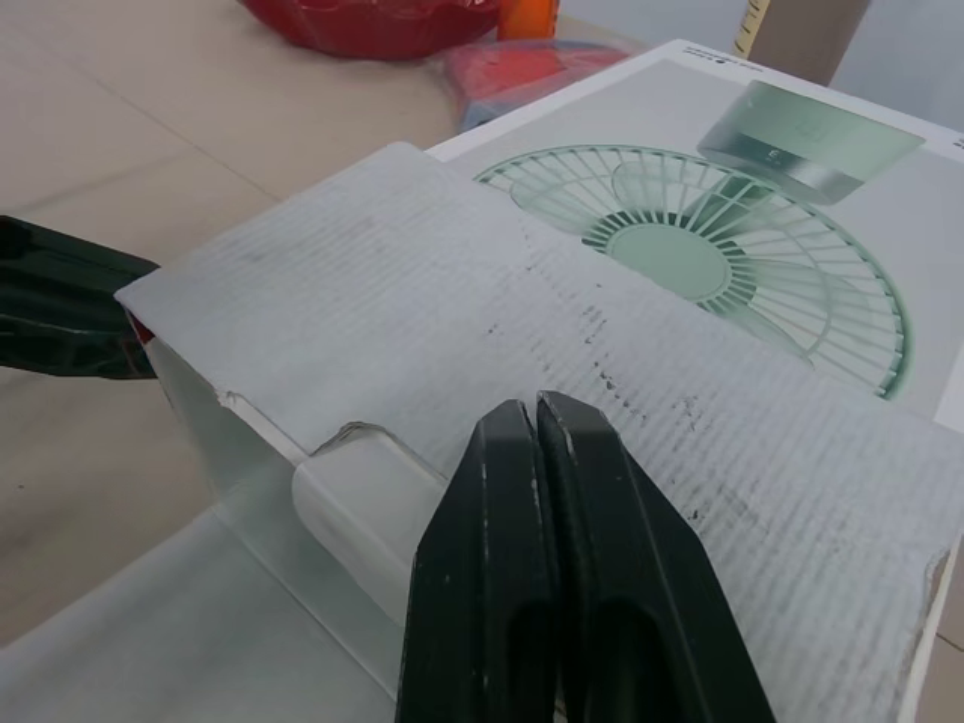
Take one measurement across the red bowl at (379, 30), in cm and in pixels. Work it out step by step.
Real span: about 15.6 cm
Edges: (276, 30), (488, 30)
Span in the image = 488 - 276 = 212 px
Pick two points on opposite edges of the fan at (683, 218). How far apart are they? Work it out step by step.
Real span: about 10.5 cm
Edges: (552, 149), (908, 336)
Span in the image = sqrt((908 - 552)^2 + (336 - 149)^2) = 402 px
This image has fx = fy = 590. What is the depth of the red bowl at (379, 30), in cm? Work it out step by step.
Depth = focal length * real span / span in the image = 590 * 15.6 / 212 = 43.4 cm
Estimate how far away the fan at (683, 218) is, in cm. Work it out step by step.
Depth = focal length * real span / span in the image = 590 * 10.5 / 402 = 15.4 cm
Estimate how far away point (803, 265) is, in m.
0.144
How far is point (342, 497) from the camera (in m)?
0.094
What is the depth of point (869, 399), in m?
0.112
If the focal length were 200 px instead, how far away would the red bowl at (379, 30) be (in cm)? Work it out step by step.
Depth = focal length * real span / span in the image = 200 * 15.6 / 212 = 14.7 cm
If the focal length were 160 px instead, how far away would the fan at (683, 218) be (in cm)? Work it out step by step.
Depth = focal length * real span / span in the image = 160 * 10.5 / 402 = 4.2 cm
